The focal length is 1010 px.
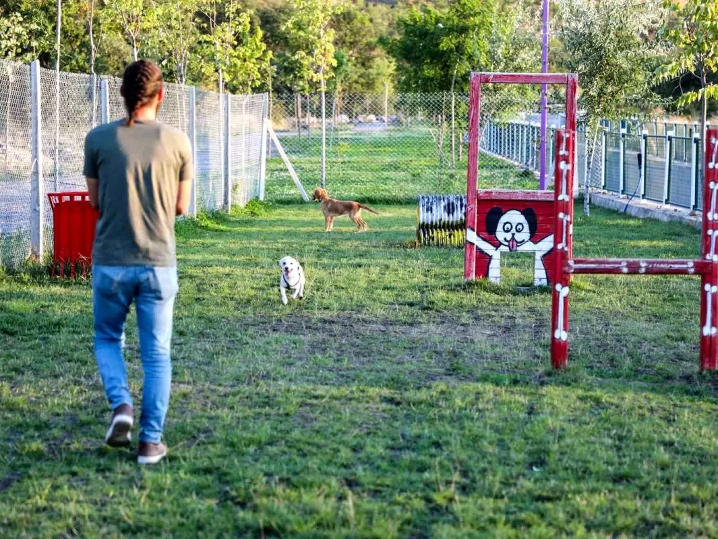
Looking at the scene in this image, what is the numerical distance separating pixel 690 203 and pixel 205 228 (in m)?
8.96

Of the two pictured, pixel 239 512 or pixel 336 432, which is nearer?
pixel 239 512

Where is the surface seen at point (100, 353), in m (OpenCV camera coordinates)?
(-1.23, 0.40, 4.82)

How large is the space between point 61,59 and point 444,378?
83.8 ft

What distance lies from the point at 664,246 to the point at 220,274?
659 centimetres

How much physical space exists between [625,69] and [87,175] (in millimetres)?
15276

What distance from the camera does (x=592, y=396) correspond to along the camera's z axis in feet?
19.8

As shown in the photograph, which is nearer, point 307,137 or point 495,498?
point 495,498

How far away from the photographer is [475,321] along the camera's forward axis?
8742 millimetres

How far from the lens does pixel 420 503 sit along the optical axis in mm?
4191

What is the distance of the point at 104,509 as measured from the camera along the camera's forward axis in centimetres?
413

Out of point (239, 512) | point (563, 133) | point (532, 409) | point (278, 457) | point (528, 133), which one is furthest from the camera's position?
point (528, 133)

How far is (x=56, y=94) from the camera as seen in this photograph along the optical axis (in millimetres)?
11548

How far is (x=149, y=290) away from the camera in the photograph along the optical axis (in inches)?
183

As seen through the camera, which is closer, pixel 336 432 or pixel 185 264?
pixel 336 432

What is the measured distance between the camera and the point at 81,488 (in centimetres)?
439

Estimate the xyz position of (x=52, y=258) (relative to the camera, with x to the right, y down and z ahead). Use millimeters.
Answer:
(-3343, -118, 11009)

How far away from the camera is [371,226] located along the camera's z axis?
1745cm

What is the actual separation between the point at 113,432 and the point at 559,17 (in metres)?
17.5

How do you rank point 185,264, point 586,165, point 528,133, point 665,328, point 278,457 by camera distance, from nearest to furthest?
point 278,457 < point 665,328 < point 185,264 < point 586,165 < point 528,133

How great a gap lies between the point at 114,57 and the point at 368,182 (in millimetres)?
18151

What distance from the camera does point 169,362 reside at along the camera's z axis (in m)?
4.76

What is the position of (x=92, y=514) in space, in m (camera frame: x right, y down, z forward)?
(-1.07, 0.99, 4.07)
